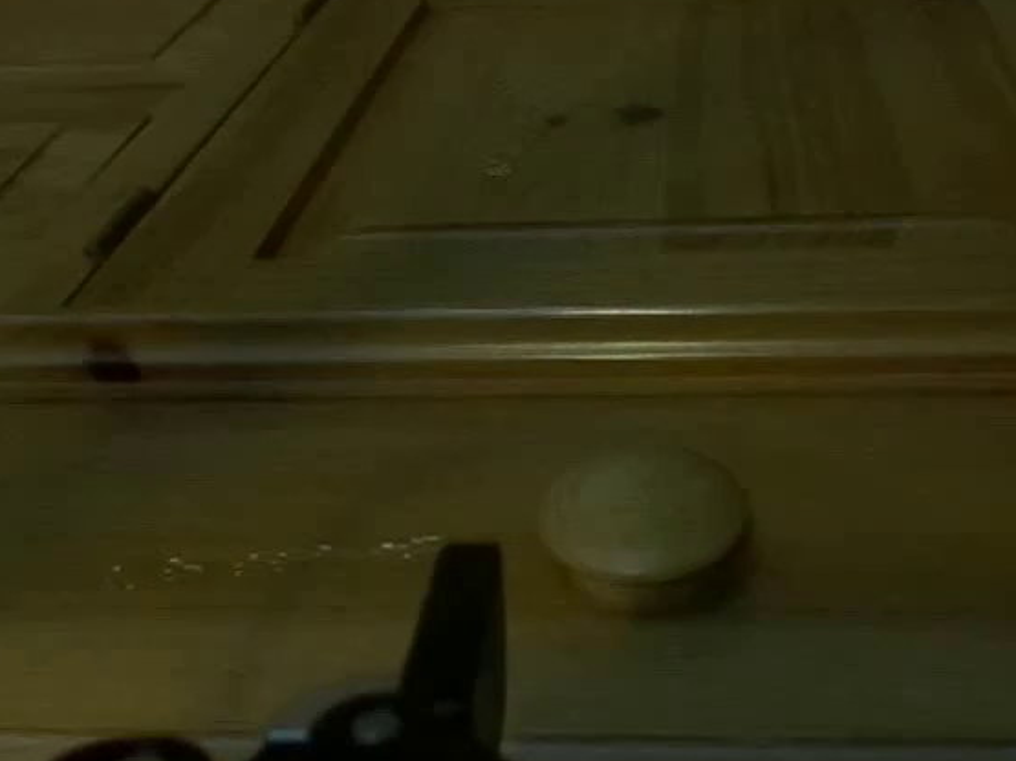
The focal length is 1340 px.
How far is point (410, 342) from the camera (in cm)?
38.5
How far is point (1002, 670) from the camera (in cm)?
27.1
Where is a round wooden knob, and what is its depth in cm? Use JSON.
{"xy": [645, 518], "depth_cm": 28.8}
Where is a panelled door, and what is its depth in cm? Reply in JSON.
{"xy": [702, 127], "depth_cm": 53.0}
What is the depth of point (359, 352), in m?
0.383
